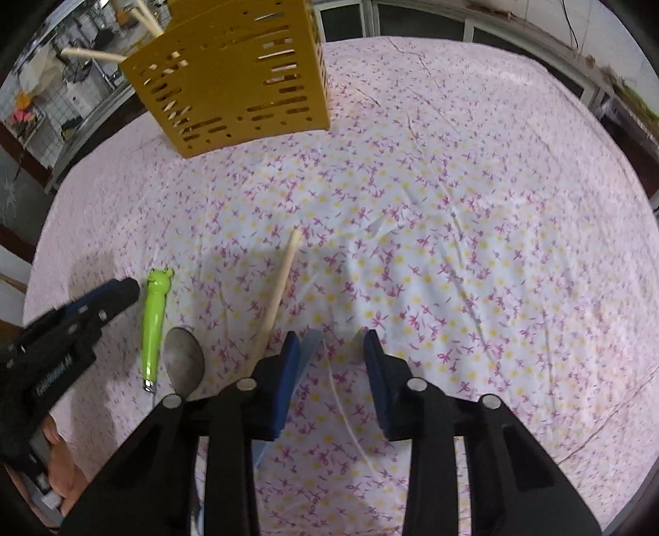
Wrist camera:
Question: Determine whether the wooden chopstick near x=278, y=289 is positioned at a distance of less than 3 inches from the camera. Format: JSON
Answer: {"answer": false}

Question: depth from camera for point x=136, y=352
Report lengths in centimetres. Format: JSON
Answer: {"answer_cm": 14.2}

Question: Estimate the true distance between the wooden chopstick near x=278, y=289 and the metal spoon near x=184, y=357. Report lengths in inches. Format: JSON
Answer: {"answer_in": 2.8}

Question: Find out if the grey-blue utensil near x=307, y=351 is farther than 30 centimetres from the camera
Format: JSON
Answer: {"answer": false}

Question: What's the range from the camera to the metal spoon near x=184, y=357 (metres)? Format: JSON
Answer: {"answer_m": 0.127}

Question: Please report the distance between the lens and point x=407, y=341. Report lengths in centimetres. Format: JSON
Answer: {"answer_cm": 12.4}

